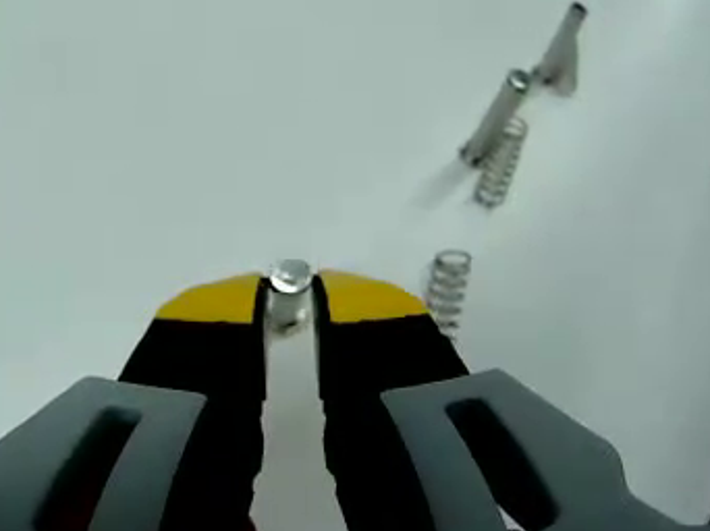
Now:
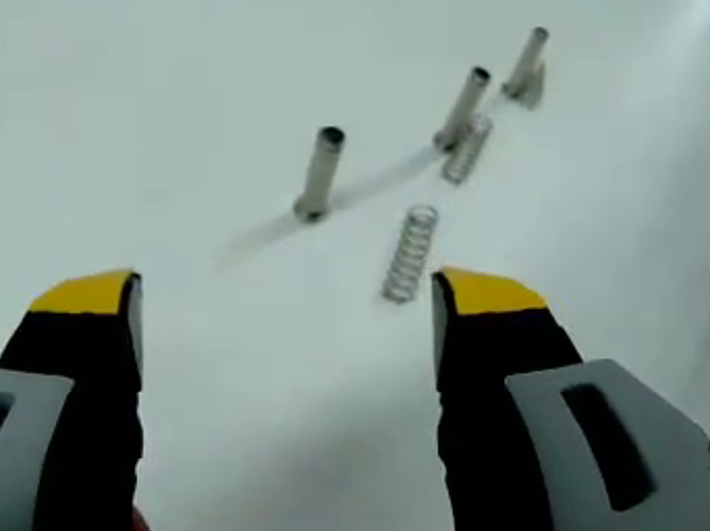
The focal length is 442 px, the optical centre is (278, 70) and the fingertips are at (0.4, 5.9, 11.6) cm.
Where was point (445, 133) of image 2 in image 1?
[474, 145]
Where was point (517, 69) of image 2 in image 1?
[550, 52]
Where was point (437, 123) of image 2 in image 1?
[462, 134]
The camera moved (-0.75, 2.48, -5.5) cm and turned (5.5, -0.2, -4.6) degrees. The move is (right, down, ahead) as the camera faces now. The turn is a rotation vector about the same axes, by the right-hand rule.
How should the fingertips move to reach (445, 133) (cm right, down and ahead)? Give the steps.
Same point in image 1: (474, 145)
Lens distortion: significant, but it mostly cancels in the depth
With the camera's turn undone = (474, 145) rotated by (-5.5, 0.2, 4.6) degrees = (472, 206)
Disparity in y = 206 - 133 = 73 px
Pixels from centre = 206 - 70 = 136 px
Depth = (focal length * move down - pixels from centre * move ahead) / disparity = (442 * 2.48 - 136 * (-5.5)) / 73 = (1096.16 - (-748)) / 73 = 1844.16 / 73 = 25.3 cm
Right of the camera ~ 10.1 cm
Down from the camera ~ 3.9 cm
From the fingertips = (right, down, depth) - fingertips = (10.1, 3.9, 25.3) - (0.4, 5.9, 11.6) = (9.7, -2.0, 13.7) cm
Between the fingers? no
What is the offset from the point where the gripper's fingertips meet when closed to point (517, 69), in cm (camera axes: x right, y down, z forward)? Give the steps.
Same point in image 1: (550, 52)
Lens distortion: significant, but it mostly cancels in the depth
With the camera's turn undone = (550, 52) rotated by (-5.5, 0.2, 4.6) degrees = (552, 116)
Disparity in y = 116 - 69 = 47 px
Pixels from centre = 116 - 70 = 46 px
Depth = (focal length * move down - pixels from centre * move ahead) / disparity = (442 * 2.48 - 46 * (-5.5)) / 47 = (1096.16 - (-253)) / 47 = 1349.16 / 47 = 28.7 cm
Right of the camera ~ 17.3 cm
Down from the camera ~ -0.1 cm
From the fingertips = (right, down, depth) - fingertips = (17.3, -0.1, 28.7) - (0.4, 5.9, 11.6) = (16.9, -6.0, 17.1) cm
Between the fingers? no
